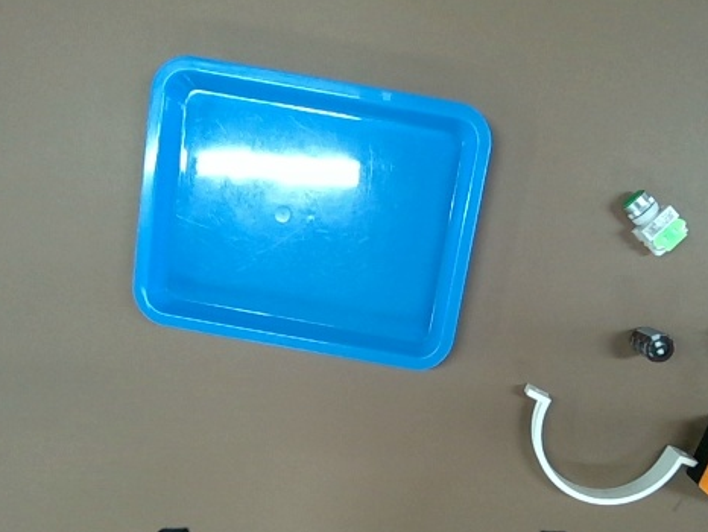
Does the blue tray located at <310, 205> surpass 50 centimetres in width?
no
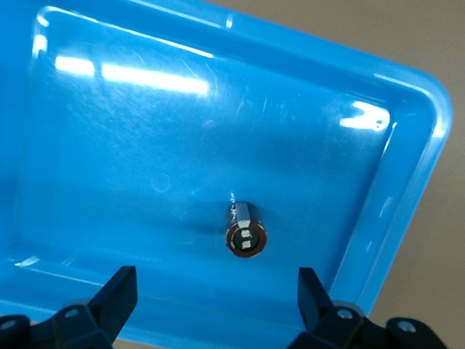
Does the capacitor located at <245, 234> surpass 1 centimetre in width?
yes
